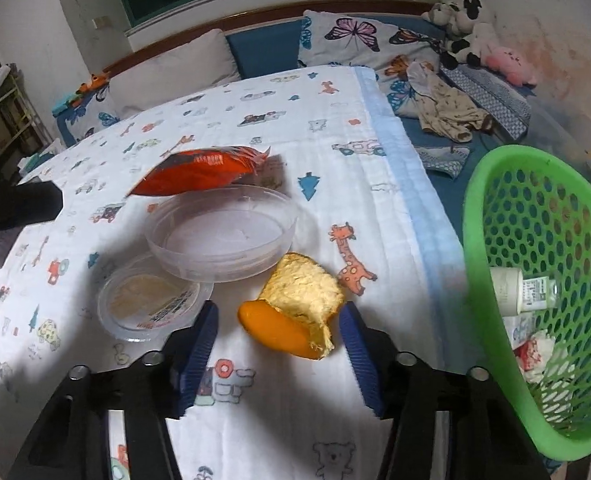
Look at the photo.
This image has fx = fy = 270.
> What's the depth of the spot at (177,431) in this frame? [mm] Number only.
106
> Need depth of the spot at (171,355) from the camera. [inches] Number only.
2.9
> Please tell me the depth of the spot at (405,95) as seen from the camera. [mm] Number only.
794
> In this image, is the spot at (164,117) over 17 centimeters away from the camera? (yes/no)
yes
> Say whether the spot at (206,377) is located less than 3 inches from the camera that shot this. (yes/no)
no
